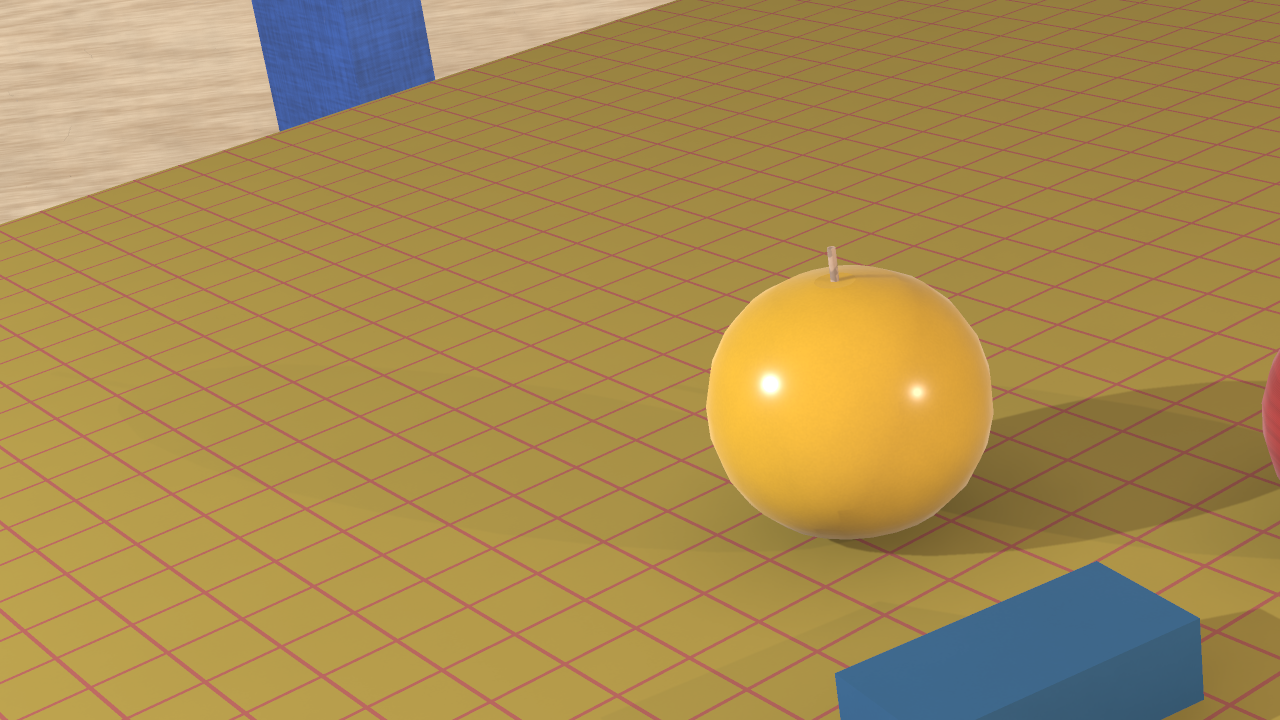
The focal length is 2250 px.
Which object has the greater depth, the point at (936,85) or the point at (1119,713)?
Answer: point at (936,85)
From the camera, how far is the point at (864,683)? Use m.
Answer: 0.549
Along the viewing direction, how far away is the point at (852,446)? Use m.
Answer: 0.623
I need to know which of the point at (729,375) and the point at (623,263) is farther from the camera.
Answer: point at (623,263)
Please report the distance between the lens and the point at (819,603). Use m.
Answer: 0.635
